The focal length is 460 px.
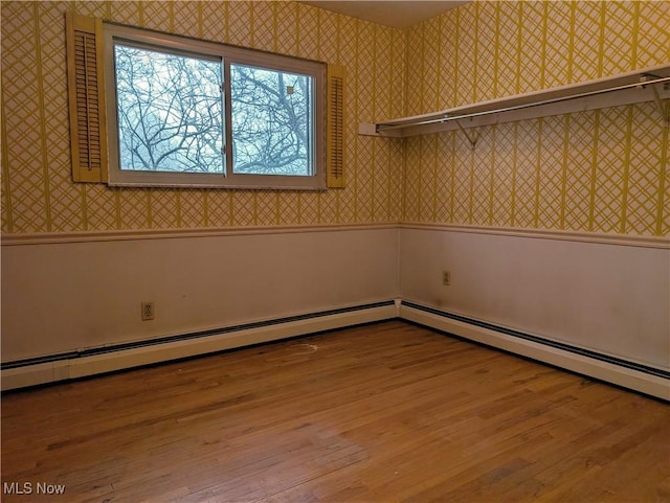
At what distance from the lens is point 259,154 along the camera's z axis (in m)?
3.12

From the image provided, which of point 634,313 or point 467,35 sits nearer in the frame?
point 634,313

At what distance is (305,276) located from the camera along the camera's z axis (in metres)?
3.36

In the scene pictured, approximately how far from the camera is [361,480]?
1615 mm

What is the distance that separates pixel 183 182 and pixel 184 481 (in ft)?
5.80

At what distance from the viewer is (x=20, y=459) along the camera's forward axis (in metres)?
1.74

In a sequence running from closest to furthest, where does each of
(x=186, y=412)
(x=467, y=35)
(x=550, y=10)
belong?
(x=186, y=412), (x=550, y=10), (x=467, y=35)

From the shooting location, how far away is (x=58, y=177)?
2449mm

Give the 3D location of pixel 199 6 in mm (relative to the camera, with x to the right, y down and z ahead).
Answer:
(-809, -1461, 2764)

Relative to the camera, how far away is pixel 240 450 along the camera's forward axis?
181cm

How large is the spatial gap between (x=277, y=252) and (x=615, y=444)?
218 cm

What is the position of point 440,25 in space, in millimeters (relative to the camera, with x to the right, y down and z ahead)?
(766, -1646, 3373)

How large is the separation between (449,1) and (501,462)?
285cm

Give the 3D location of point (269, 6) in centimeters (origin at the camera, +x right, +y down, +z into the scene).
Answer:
(-42, -159, 300)

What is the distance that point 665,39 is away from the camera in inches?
86.7

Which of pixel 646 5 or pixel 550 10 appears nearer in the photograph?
pixel 646 5

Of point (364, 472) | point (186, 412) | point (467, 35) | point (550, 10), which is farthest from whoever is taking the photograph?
point (467, 35)

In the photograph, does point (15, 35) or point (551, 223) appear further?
point (551, 223)

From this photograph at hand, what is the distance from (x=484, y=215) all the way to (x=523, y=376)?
112 cm

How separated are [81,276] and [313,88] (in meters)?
1.95

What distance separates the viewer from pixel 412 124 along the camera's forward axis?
11.2ft

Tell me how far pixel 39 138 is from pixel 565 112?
2.85 m

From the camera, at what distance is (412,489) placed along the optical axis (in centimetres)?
156
